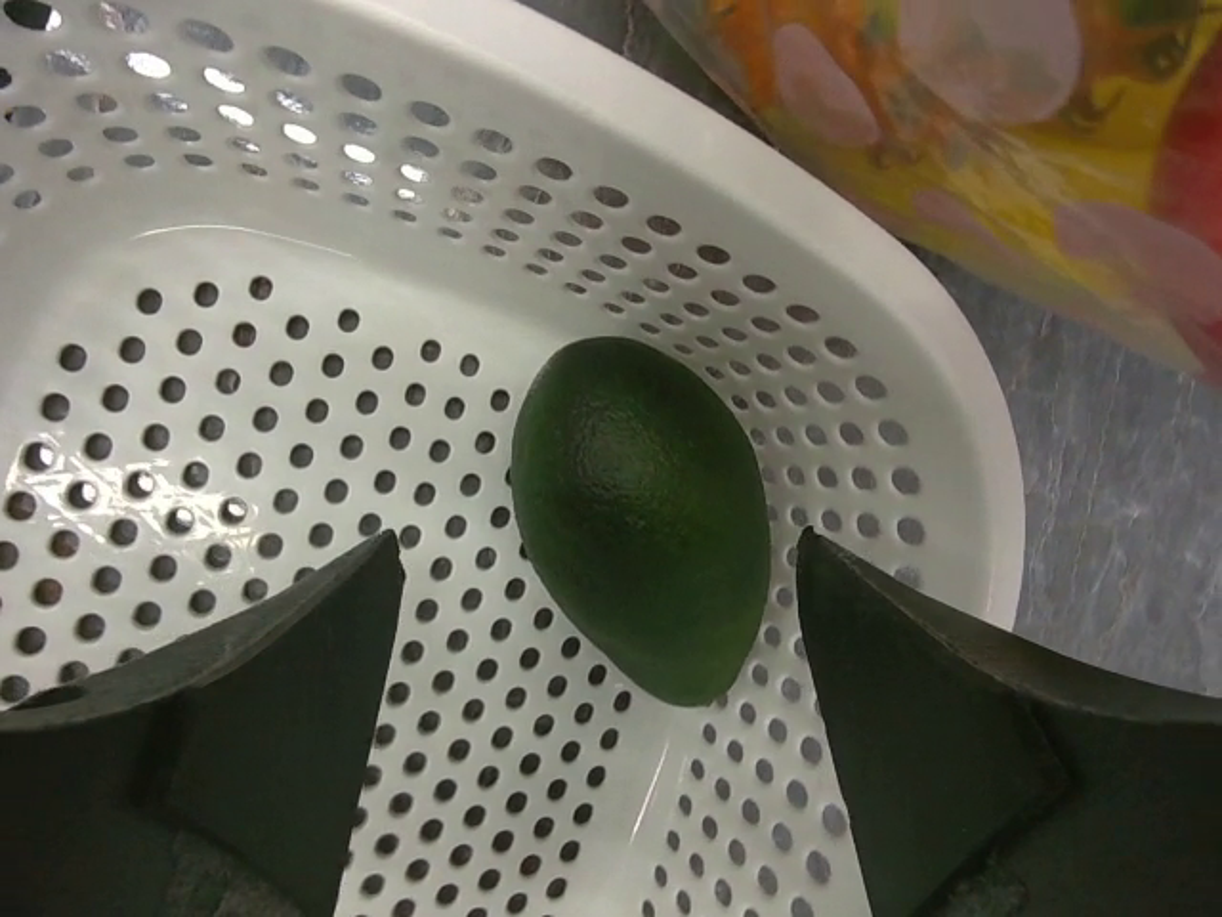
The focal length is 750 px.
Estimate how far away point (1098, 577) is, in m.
0.285
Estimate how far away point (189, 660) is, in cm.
8.9
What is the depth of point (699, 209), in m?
0.132
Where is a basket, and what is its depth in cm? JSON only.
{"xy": [308, 230], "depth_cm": 17.9}
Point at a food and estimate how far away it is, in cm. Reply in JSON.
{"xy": [638, 488], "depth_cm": 15.9}
